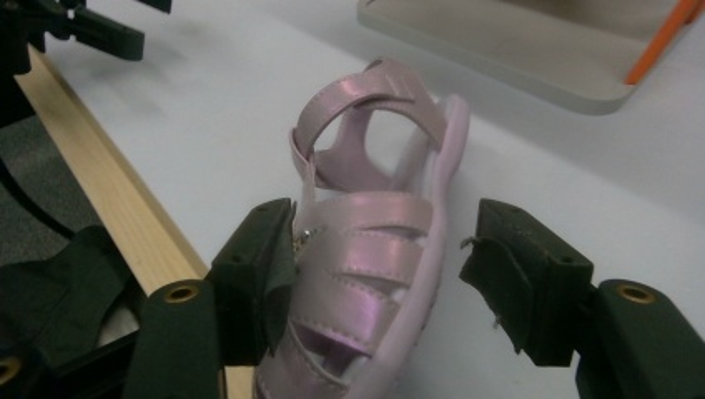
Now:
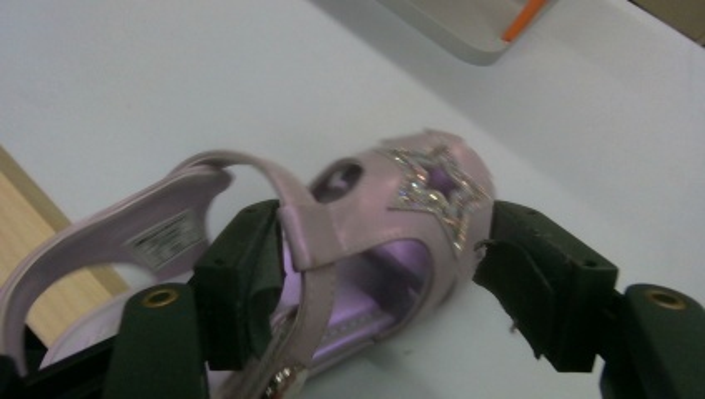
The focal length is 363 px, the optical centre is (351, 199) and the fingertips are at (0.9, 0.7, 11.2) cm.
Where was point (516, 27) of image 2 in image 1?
[641, 68]
